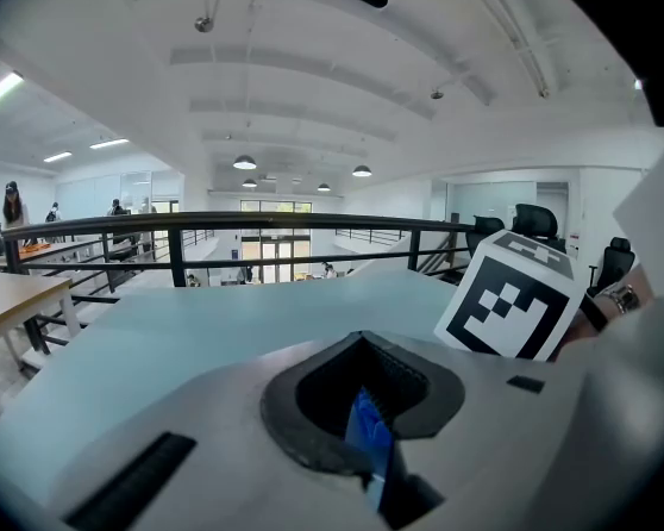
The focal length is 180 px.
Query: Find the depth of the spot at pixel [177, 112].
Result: about 7 feet
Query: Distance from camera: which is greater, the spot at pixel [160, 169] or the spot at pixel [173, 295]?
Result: the spot at pixel [160, 169]
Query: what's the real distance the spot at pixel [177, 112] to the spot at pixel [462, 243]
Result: about 25 feet
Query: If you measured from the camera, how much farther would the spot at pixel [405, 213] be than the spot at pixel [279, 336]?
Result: about 15 feet
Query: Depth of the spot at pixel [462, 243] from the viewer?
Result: about 13 feet
